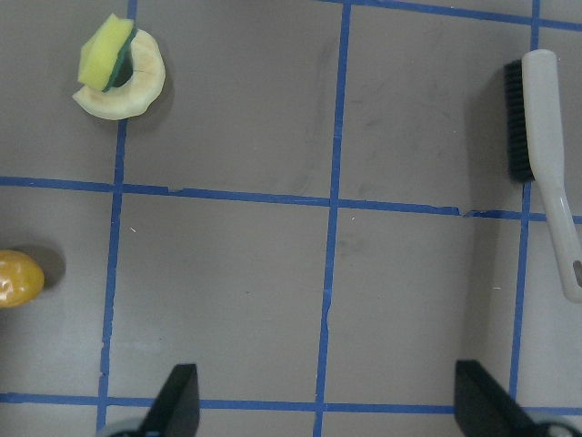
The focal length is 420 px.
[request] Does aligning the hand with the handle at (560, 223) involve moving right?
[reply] Yes
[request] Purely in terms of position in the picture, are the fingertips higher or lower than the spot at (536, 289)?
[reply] In the picture, the fingertips appear lower than the spot at (536, 289).
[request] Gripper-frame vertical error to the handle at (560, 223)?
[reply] Target offset 0.026 m up.
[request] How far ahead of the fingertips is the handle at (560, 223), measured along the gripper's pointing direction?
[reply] About 0.290 m.
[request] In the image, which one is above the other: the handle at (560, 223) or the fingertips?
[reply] The handle at (560, 223) appears above the fingertips in the image.
